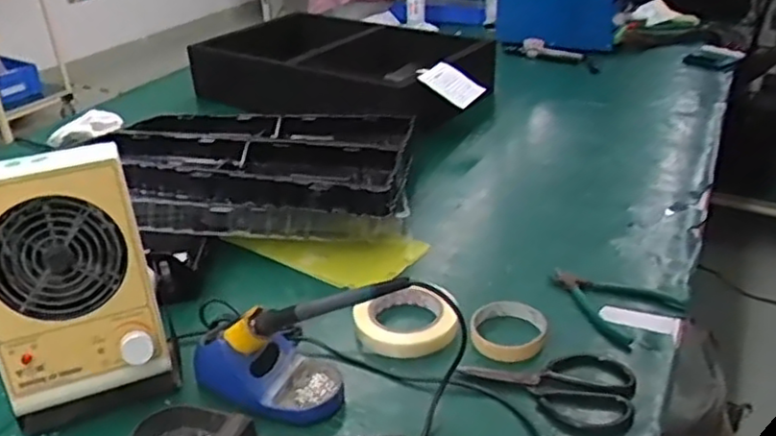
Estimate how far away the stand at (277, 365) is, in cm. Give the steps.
Edge pixels: (211, 330), (325, 419)
Physical size across the view ≈ 14.3 cm
Size in the image = √((325 − 211)² + (419 − 330)²) = 145 px
Focal length ≈ 680 px
Depth = focal length × physical size ÷ size in the image = 680 × 14.3 ÷ 145 = 67.1 cm
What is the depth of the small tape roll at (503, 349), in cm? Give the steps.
Edge pixels: (469, 329), (547, 329)
Physical size across the view ≈ 8.6 cm
Size in the image = 547 − 469 = 78 px
Depth = focal length × physical size ÷ size in the image = 680 × 8.6 ÷ 78 = 75.0 cm
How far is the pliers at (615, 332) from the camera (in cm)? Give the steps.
Edge pixels: (552, 282), (684, 312)
Physical size across the view ≈ 16.2 cm
Size in the image = √((684 − 552)² + (312 − 282)²) = 135 px
Depth = focal length × physical size ÷ size in the image = 680 × 16.2 ÷ 135 = 81.6 cm
